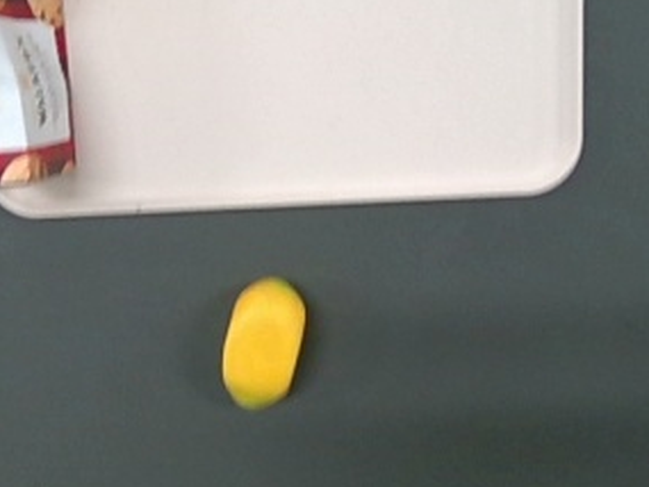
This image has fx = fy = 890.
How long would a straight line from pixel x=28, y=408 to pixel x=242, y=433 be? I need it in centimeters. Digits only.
14.6

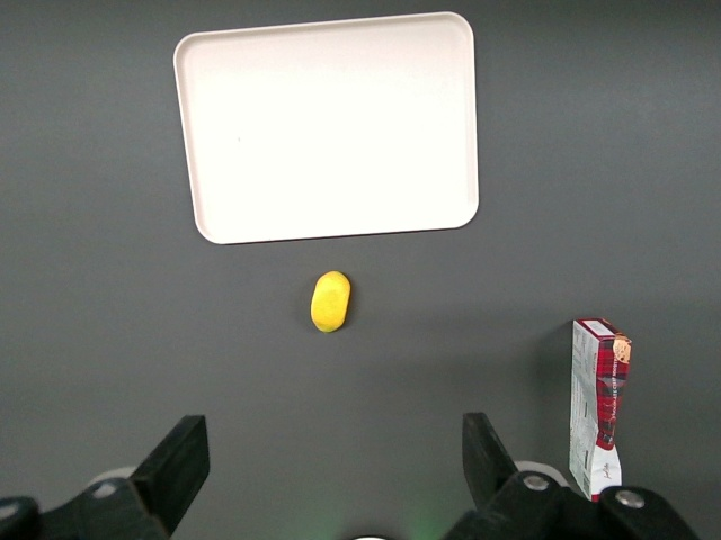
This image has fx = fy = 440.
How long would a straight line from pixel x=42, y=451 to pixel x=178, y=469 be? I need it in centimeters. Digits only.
73.6

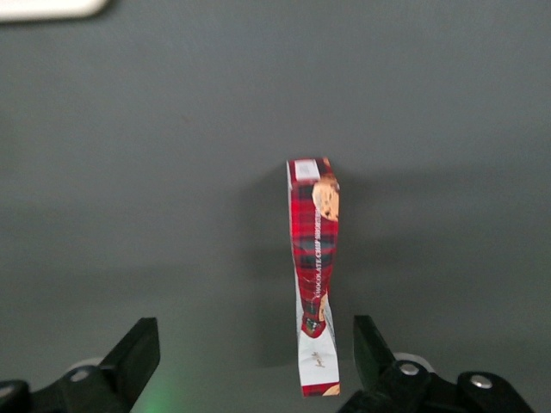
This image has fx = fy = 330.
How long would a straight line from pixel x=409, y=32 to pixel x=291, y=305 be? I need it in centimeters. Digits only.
31.7

